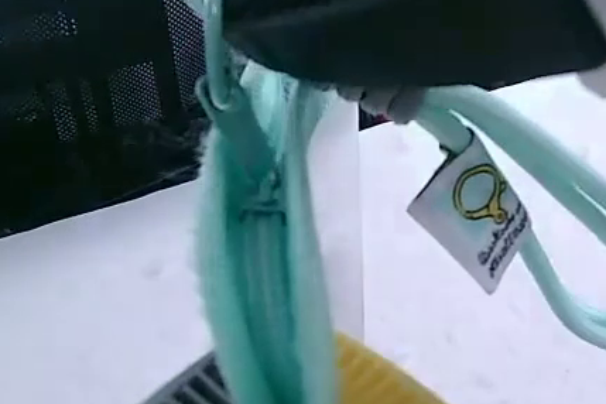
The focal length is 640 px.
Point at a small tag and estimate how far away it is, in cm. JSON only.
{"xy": [469, 206], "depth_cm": 15.6}
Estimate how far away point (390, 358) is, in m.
0.360
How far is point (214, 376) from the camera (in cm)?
11.5
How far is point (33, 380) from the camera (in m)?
0.354
